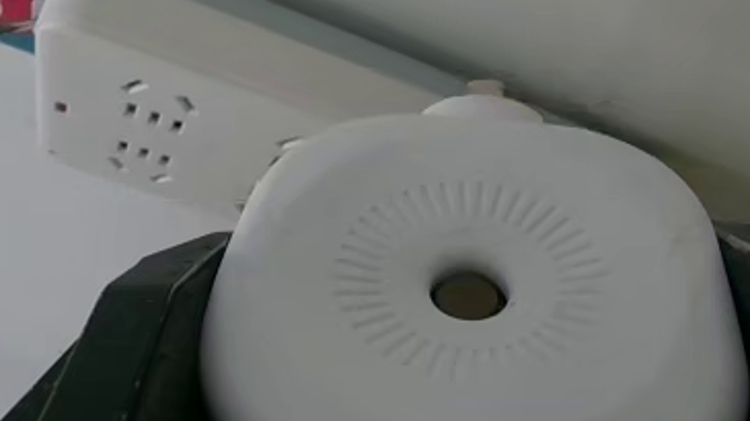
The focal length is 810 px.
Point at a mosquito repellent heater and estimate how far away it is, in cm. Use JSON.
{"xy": [475, 372], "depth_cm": 7.6}
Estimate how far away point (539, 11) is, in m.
0.20
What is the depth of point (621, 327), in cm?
7.8
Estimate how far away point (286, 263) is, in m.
0.08
